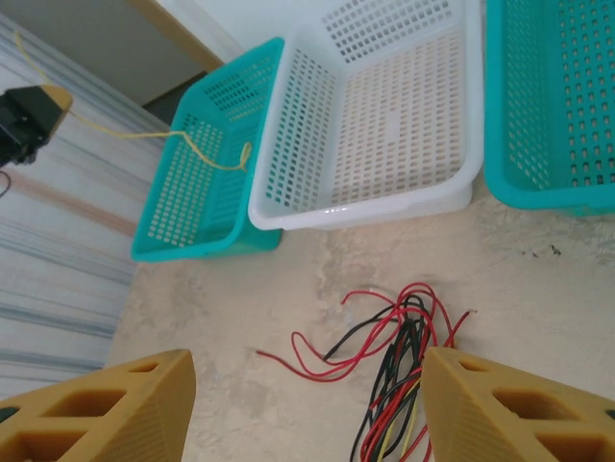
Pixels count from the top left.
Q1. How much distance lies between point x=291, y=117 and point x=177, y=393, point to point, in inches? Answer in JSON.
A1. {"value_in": 18.7}

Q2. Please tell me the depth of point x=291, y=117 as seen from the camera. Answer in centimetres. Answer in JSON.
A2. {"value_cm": 51.9}

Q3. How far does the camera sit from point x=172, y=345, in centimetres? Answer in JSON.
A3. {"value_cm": 61.8}

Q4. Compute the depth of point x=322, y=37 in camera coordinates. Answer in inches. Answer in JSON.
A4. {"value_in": 22.3}

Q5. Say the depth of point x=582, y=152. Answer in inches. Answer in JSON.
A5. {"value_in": 13.7}

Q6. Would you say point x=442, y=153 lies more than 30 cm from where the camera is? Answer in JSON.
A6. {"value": true}

